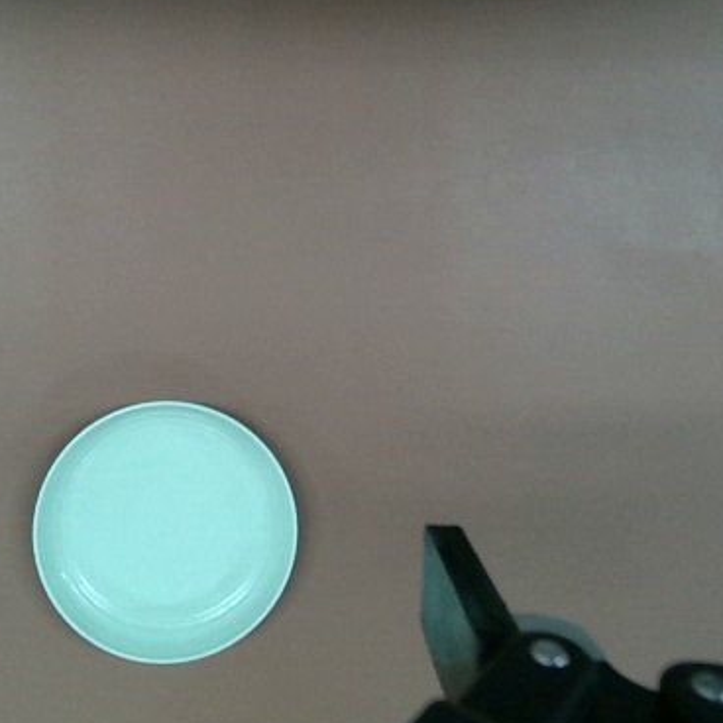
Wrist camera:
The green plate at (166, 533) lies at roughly 23.2 inches from the camera.
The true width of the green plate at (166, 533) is 7.9 inches.
